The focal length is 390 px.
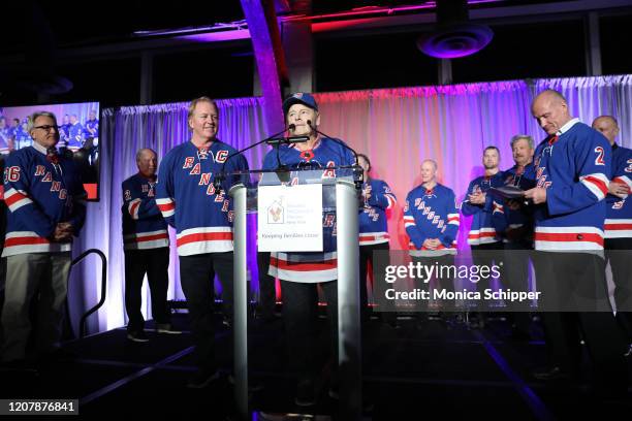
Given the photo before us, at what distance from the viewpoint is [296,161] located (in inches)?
86.3

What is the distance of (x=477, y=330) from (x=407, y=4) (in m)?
4.66

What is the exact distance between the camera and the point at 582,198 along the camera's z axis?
2.27 meters

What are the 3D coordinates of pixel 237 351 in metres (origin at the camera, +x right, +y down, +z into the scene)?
(-0.36, 0.64, 1.78)

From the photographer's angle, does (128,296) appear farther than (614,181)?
Yes

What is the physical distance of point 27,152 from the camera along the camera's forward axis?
3092mm

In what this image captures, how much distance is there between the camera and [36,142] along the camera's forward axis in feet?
10.5

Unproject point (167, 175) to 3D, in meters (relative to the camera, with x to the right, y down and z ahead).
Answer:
(-1.02, -0.24, 2.71)

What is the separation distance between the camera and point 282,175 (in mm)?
1791

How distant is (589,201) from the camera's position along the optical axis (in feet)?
7.46

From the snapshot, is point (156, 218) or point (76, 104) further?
point (76, 104)

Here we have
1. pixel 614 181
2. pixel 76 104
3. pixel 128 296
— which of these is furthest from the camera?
pixel 76 104

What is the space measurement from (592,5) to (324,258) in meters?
6.28

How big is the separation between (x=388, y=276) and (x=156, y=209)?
10.3 feet

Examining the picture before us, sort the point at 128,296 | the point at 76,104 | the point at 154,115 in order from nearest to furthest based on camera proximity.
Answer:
the point at 128,296 < the point at 76,104 < the point at 154,115

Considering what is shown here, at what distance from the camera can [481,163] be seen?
577 cm

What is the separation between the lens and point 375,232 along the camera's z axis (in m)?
4.65

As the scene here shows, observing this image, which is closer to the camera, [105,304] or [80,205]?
[80,205]

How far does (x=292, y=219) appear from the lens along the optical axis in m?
1.73

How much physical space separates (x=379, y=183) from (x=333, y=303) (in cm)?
298

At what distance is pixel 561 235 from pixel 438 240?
7.27 feet

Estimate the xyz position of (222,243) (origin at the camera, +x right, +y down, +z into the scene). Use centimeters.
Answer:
(-62, 21, 260)

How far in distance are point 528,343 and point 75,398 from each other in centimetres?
370
